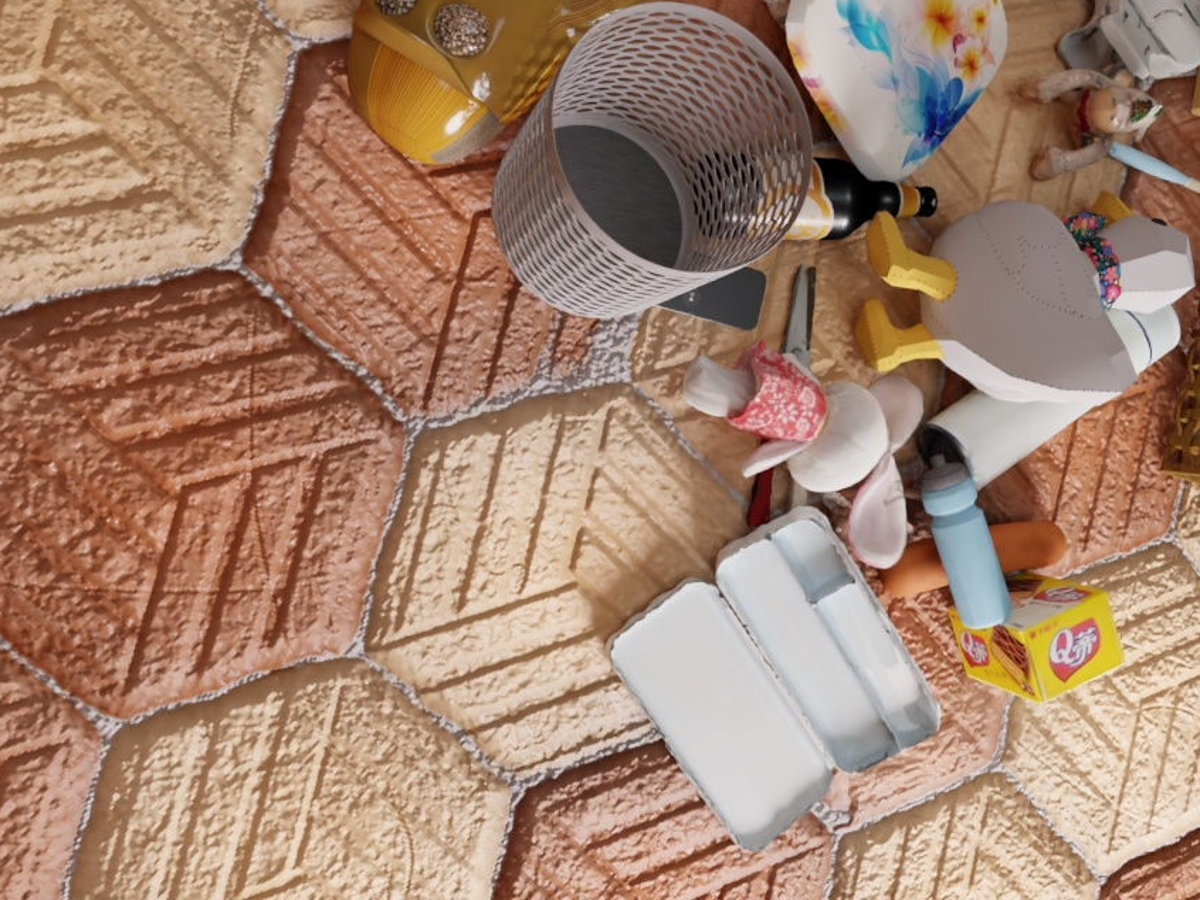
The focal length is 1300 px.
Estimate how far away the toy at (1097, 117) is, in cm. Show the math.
Opposite edges: (1023, 94), (1151, 94)
Actual size ≈ 10.0 cm
Size in the image = 1151 - 1023 = 128 px
Distance from the camera = focal length * actual size / size in the image = 1300 * 10.0 / 128 = 101.6 cm
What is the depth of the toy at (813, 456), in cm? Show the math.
Opposite edges: (684, 380), (912, 436)
Actual size ≈ 16.4 cm
Size in the image = sqrt((912 - 684)^2 + (436 - 380)^2) = 235 px
Distance from the camera = focal length * actual size / size in the image = 1300 * 16.4 / 235 = 90.7 cm
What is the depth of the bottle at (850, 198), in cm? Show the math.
Opposite edges: (802, 198), (938, 199)
Actual size ≈ 9.9 cm
Size in the image = sqrt((938 - 802)^2 + (199 - 198)^2) = 136 px
Distance from the camera = focal length * actual size / size in the image = 1300 * 9.9 / 136 = 94.6 cm
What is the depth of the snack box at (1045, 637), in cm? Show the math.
Opposite edges: (955, 637), (1119, 637)
Actual size ≈ 12.5 cm
Size in the image = 1119 - 955 = 164 px
Distance from the camera = focal length * actual size / size in the image = 1300 * 12.5 / 164 = 99.1 cm
